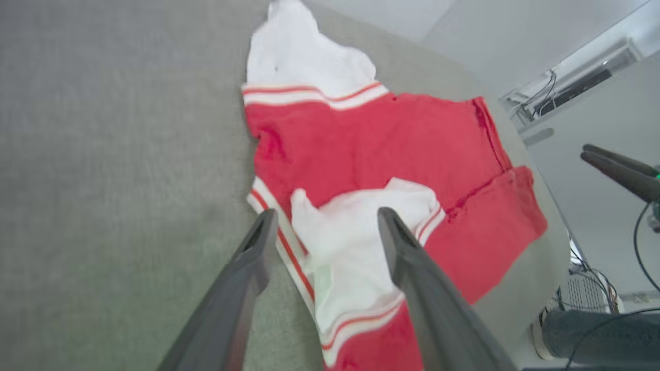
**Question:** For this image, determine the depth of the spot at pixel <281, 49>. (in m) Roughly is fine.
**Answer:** 0.24 m

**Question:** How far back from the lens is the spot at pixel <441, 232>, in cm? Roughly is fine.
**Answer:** 25 cm

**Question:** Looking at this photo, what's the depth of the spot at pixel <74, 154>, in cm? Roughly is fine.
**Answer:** 14 cm

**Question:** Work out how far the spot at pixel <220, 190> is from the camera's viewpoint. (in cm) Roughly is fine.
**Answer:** 17 cm

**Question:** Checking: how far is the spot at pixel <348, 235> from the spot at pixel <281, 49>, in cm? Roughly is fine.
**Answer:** 18 cm

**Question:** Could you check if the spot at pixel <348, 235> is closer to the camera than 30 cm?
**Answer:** yes

